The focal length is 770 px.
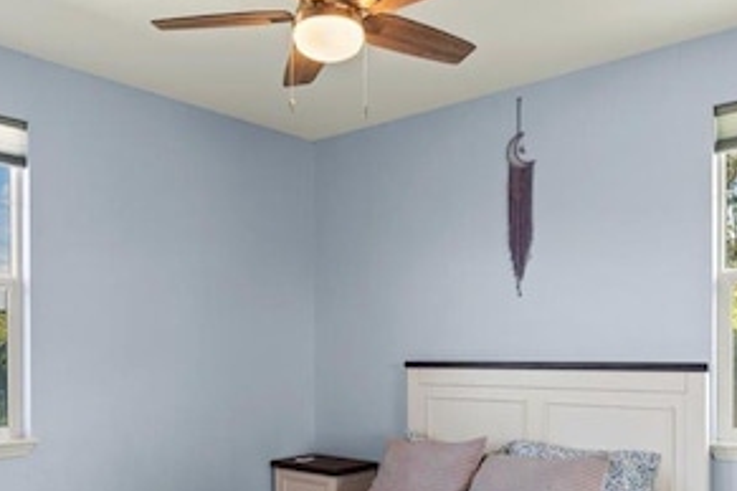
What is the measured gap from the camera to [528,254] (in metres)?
3.97

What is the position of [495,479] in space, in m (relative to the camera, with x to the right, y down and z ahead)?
(0.56, 1.04, 3.31)

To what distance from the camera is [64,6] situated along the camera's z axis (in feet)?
10.2

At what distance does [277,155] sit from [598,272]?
2.10m

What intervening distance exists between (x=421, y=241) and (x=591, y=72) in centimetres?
123

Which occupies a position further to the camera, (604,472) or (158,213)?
(158,213)

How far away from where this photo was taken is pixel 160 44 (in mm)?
3499

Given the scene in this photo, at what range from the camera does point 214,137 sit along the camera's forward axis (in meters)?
4.44

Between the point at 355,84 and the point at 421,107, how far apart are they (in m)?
0.53

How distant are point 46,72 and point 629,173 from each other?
9.03 feet

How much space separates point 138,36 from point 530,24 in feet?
5.43

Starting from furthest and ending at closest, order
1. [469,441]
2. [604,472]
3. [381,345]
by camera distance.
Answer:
1. [381,345]
2. [469,441]
3. [604,472]

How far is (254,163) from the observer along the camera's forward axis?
466cm

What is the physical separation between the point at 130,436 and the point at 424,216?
6.60 ft

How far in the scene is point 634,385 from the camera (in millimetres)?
3473

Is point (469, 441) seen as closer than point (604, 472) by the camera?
No

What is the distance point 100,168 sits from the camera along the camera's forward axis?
3.84 meters

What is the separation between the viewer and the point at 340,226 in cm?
485

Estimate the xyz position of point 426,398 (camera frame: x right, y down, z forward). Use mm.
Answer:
(320, 858, 4190)

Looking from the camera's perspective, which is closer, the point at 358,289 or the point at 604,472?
the point at 604,472

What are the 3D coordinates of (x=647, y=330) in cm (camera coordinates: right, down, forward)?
(127, 40, 353)

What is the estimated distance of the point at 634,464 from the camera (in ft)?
10.8

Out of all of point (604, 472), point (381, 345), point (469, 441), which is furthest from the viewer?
point (381, 345)
